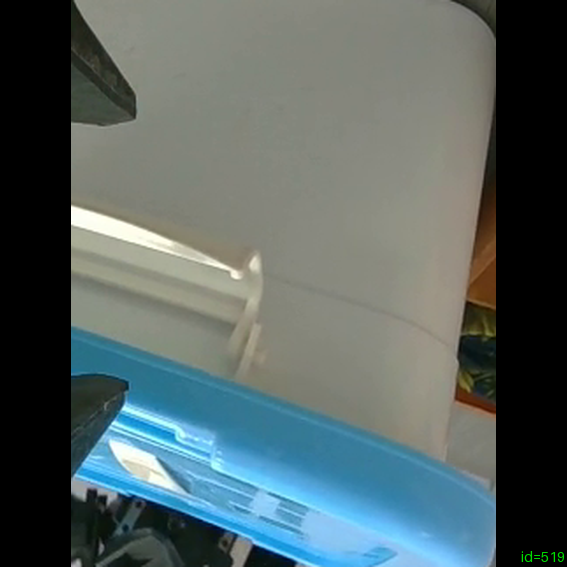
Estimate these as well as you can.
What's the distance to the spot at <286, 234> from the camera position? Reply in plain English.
The camera is separated from the spot at <286, 234> by 204mm.
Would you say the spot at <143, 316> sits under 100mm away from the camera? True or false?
false
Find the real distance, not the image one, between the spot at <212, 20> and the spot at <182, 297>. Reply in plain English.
In the real scene, the spot at <212, 20> and the spot at <182, 297> are separated by 113mm, point to point.
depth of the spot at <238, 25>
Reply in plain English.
Seen from the camera, the spot at <238, 25> lies at a depth of 241mm.
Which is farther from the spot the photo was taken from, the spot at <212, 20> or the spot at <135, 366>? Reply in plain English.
Checking the spot at <212, 20> against the spot at <135, 366>, the farther from the camera turns out to be the spot at <212, 20>.
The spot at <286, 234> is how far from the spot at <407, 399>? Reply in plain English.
The real-world distance between the spot at <407, 399> and the spot at <286, 234> is approximately 57mm.
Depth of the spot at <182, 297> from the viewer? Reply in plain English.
The image puts the spot at <182, 297> at a depth of 186mm.
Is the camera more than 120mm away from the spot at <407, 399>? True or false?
true
